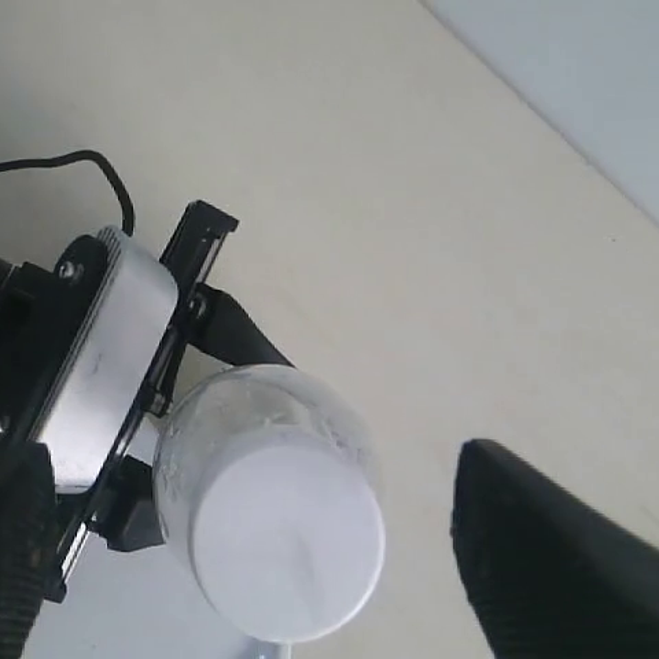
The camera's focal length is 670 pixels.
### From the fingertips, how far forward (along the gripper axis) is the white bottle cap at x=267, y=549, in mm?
It's 11 millimetres.

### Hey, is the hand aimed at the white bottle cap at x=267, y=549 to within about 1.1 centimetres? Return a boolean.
false

